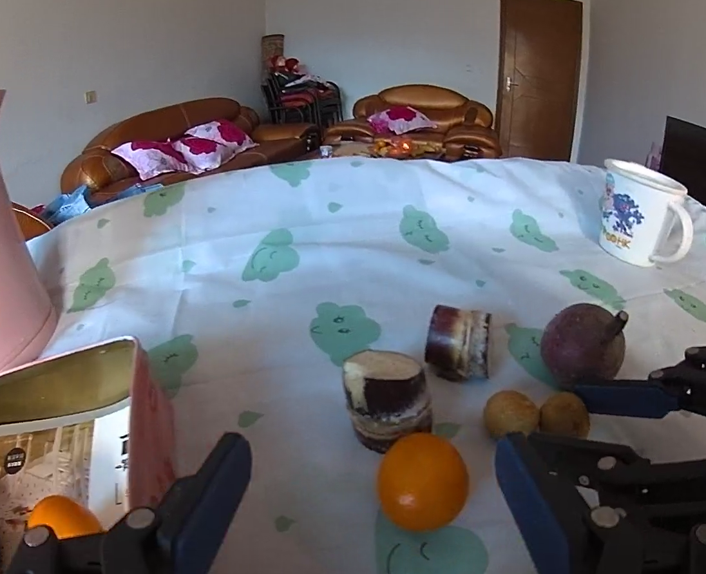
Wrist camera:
Operator: depth from camera for pixel 458,373
Answer in inches. Just the number.
Robot: 8.0
Operator: Check whether pixel 574,24 lies at a greater depth than pixel 288,47. True or false?
Robot: false
Operator: From where this photo was taken, how far away is pixel 598,250, in inches? Just the number.
Robot: 14.5
Operator: Length of the straight line joining pixel 672,386 and pixel 288,47, in inches? Just the number.
Robot: 188.4
Operator: Can you tell me whether pixel 431,93 or pixel 137,417 is closer to the camera?
Robot: pixel 137,417
Operator: How much is the distance from pixel 574,24 to pixel 137,417, in inches? Just the number.
Robot: 183.7
Operator: At what distance from the camera does pixel 672,386 appear, in inches? Just the number.
Robot: 5.0
Operator: Calculate the distance from pixel 458,373 to pixel 431,93. Answer in inches. Just the number.
Robot: 151.6
